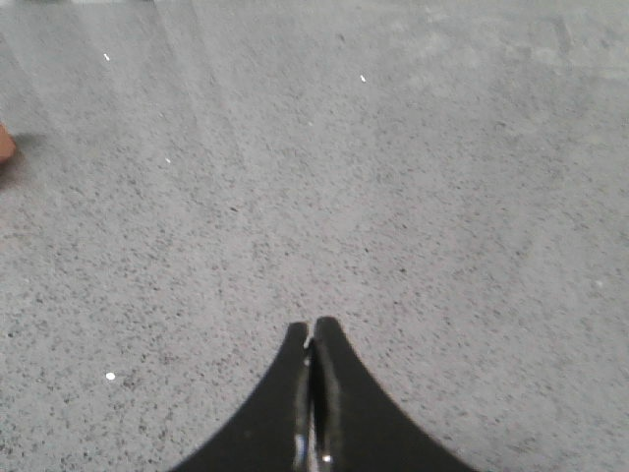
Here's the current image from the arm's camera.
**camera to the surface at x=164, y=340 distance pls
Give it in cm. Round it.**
27 centimetres

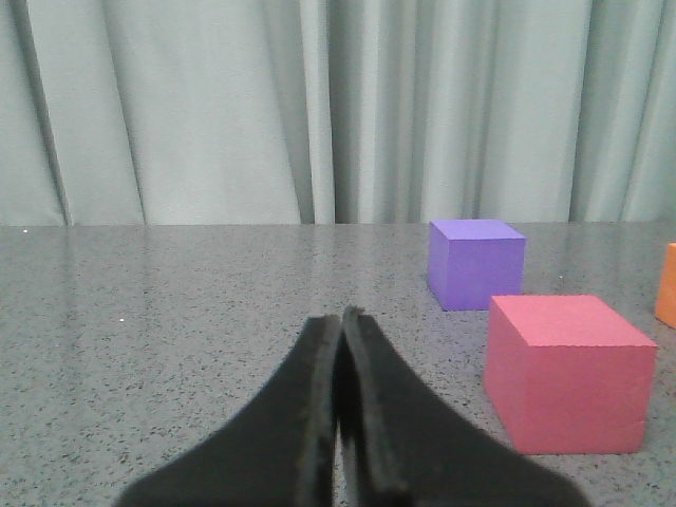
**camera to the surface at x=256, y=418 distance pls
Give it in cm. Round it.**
7 centimetres

